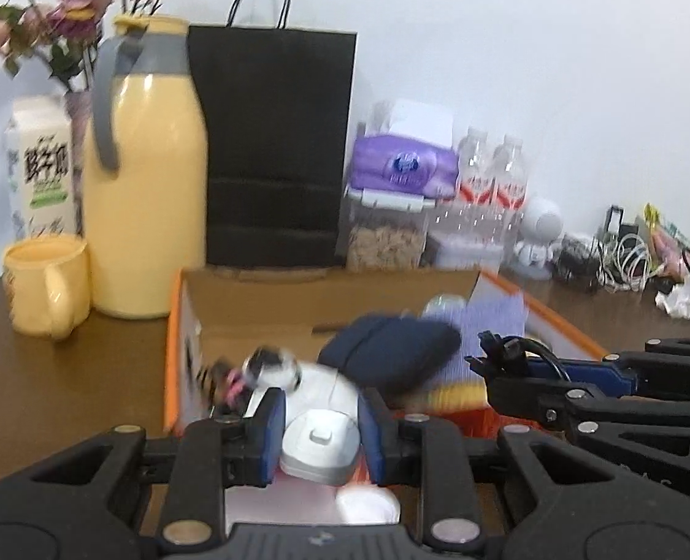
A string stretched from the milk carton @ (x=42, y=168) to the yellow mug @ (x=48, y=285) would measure 0.191m.
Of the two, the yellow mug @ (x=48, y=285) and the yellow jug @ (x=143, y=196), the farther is the yellow jug.
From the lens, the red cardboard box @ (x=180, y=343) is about 0.294m away.
